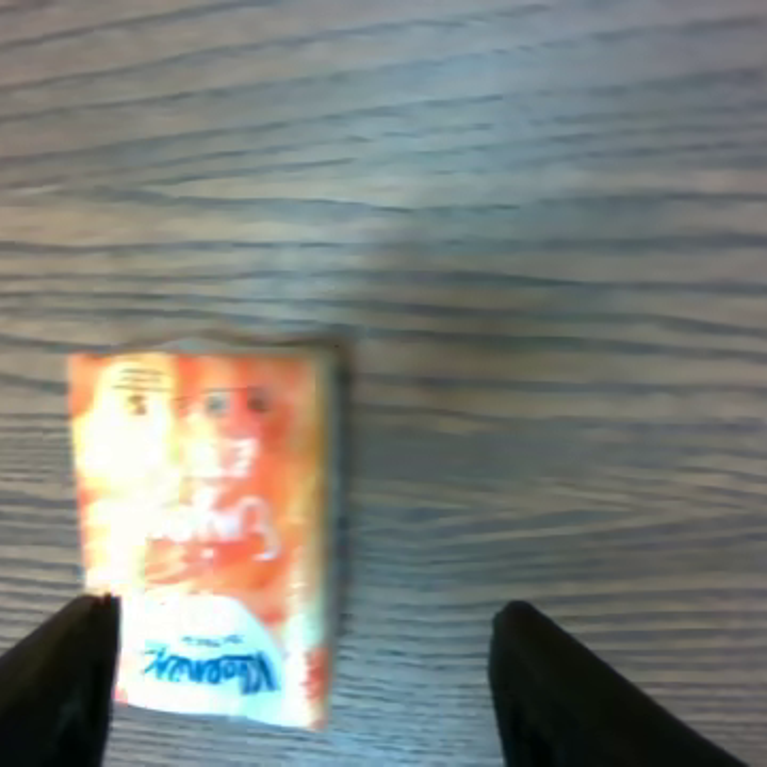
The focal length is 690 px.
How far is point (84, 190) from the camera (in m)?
0.16
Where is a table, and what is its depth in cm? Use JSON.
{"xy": [595, 254], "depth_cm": 14.1}
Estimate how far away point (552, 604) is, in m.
0.15
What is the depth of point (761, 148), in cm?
13.4
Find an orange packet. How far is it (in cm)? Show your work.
Position in the image: (203, 531)
Opposite edges: (203, 350), (209, 715)
Span in pixels = sqrt((209 - 203)**2 + (715 - 350)**2) = 365 px
True span ~ 7.4 cm
Depth = focal length * true span / span in pixels = 690 * 7.4 / 365 = 14.0 cm
